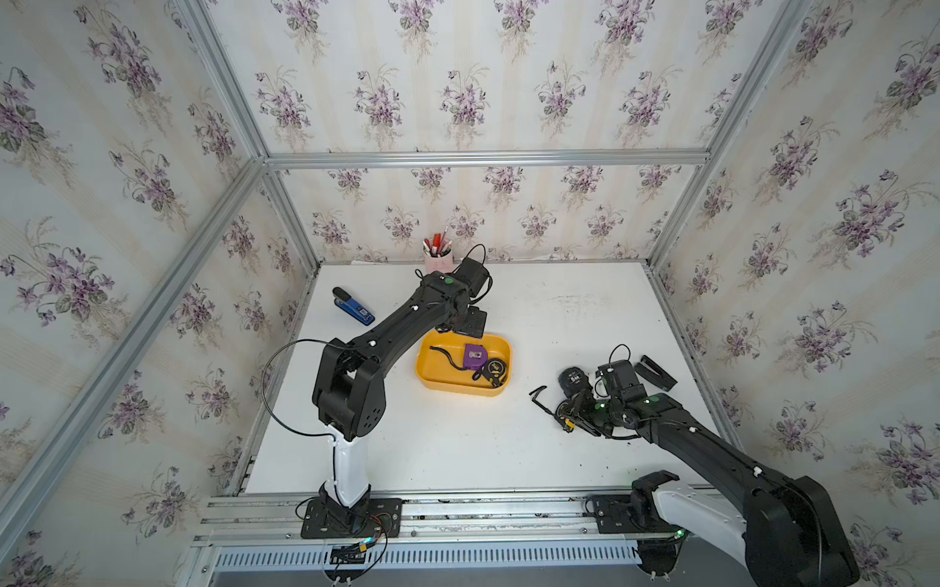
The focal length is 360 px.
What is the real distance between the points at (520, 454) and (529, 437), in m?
0.045
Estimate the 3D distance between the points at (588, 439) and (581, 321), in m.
0.356
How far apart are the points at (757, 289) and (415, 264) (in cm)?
97.5
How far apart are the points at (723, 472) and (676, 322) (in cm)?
74.1
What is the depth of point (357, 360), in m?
0.519
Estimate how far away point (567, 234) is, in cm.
120.1
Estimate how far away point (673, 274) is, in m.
1.193
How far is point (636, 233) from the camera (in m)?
1.198
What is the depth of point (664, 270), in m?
1.240
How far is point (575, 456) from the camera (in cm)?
83.7
